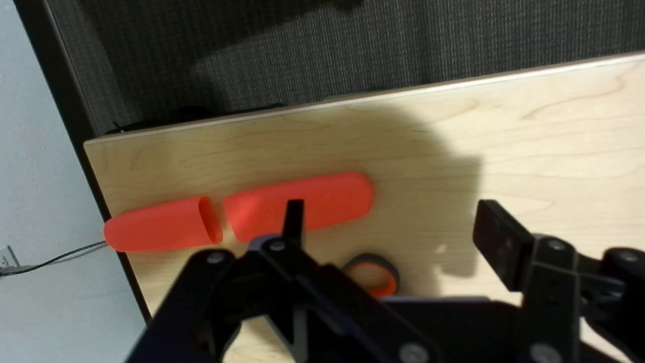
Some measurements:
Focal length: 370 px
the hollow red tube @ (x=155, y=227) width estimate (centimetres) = 3.9
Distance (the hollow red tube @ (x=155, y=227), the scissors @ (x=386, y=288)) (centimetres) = 19.8
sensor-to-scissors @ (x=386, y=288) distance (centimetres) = 30.3
